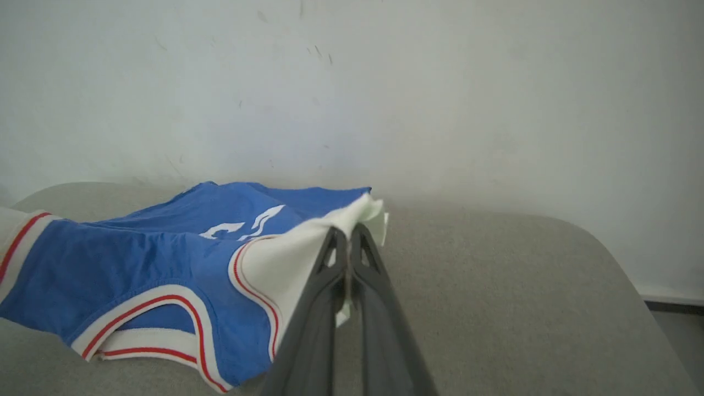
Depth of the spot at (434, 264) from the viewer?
33.3 cm
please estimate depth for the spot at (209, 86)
48.0 cm
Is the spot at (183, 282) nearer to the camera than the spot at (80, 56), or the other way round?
The spot at (183, 282)
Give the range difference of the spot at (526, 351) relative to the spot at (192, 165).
-37.2 cm
